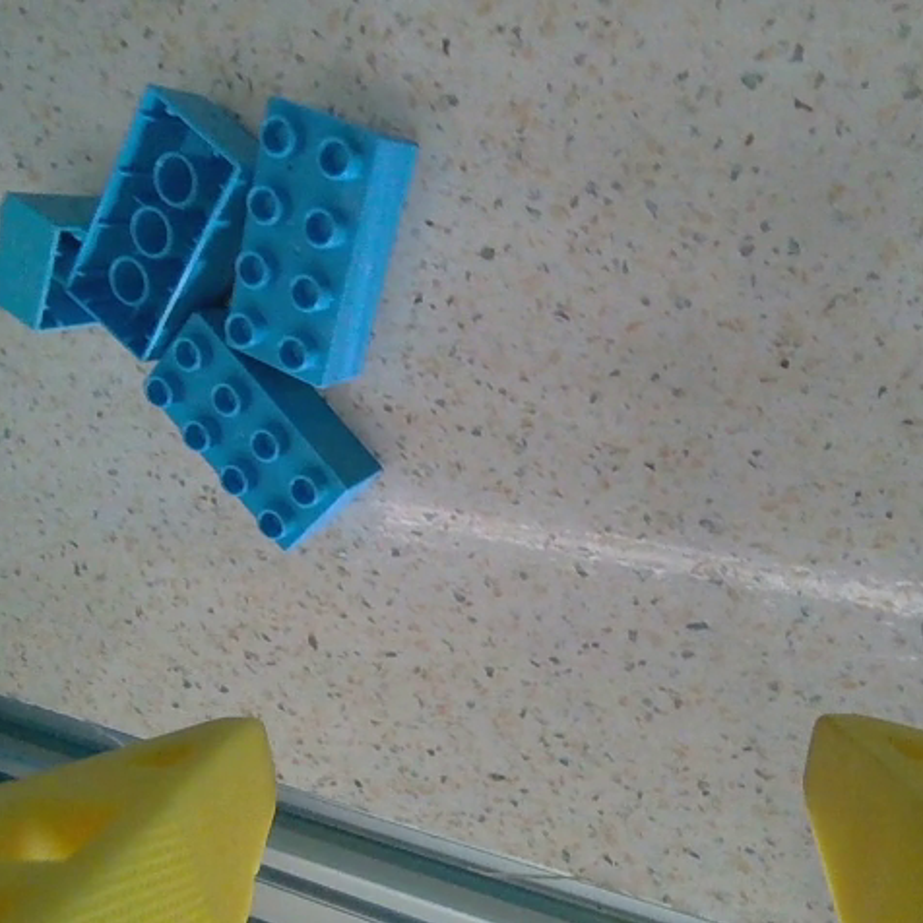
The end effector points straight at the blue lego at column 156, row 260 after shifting 10.2 cm to the left and 3.4 cm up.
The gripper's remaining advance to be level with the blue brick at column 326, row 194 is 12.2 cm.
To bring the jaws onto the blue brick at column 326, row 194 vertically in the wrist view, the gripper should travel 5.2 cm up.
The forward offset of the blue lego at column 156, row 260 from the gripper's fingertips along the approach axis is 13.9 cm.
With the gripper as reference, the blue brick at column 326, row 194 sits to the left.
